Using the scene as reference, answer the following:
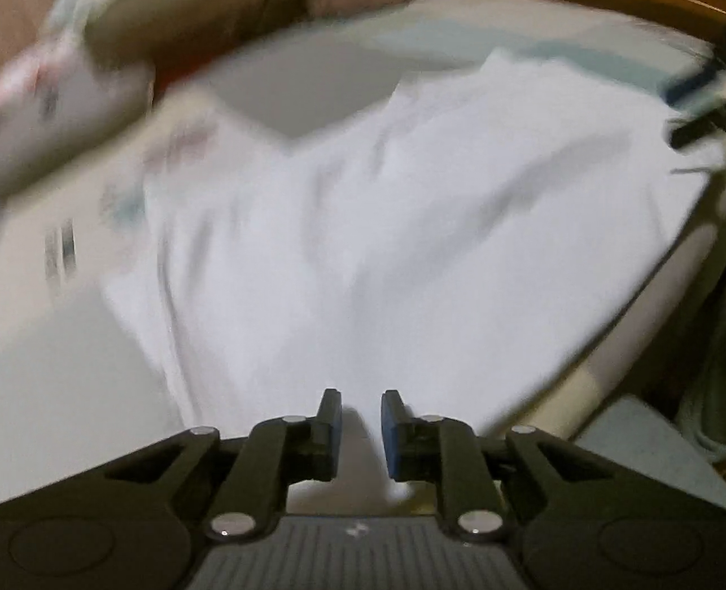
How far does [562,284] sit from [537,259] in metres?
0.02

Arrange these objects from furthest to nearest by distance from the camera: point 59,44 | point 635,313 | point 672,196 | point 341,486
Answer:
point 59,44 → point 672,196 → point 635,313 → point 341,486

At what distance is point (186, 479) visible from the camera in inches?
2.85

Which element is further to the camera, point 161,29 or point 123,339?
point 161,29

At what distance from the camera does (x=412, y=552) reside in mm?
56

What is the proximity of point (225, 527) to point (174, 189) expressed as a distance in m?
0.36

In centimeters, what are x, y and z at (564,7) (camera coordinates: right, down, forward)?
(41.4, -59.0, 64.1)

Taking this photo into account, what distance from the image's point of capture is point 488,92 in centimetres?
33.7

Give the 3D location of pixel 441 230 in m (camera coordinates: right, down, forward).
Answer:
(0.042, -0.035, 0.221)

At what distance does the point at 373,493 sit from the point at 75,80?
0.79 meters

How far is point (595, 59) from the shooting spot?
40.7cm

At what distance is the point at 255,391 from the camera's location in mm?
177

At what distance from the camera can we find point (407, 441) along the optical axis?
101 millimetres

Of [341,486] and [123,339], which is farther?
[123,339]

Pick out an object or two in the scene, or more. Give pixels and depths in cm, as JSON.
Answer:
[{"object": "white garment", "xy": [361, 212], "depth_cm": 24.0}]

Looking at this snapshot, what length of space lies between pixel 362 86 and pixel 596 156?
27.6cm

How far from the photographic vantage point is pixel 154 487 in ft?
0.22

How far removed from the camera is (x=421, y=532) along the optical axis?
0.199 ft
